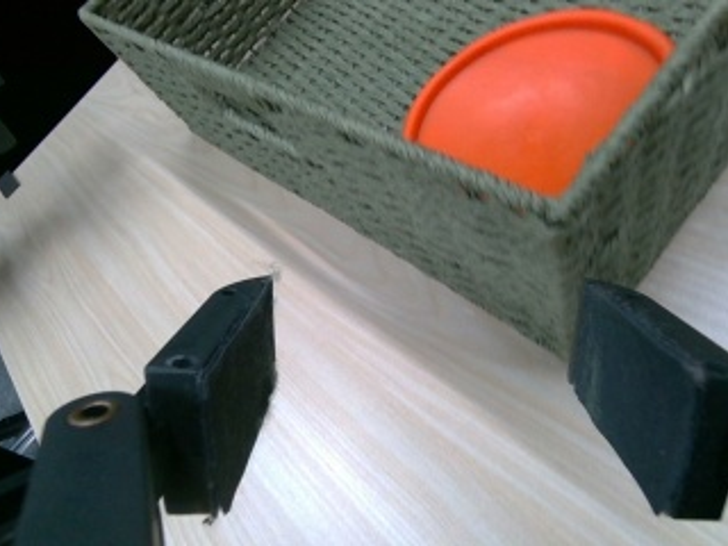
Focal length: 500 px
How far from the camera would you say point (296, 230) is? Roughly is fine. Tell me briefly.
Roughly 0.34 m.
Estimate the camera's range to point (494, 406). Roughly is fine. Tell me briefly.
Around 0.23 m.
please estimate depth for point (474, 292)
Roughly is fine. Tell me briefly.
Maybe 0.24 m.
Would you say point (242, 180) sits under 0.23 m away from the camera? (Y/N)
N
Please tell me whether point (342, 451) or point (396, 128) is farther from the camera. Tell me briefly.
Farther: point (396, 128)
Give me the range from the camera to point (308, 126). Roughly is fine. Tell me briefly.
Depth: 0.20 m.
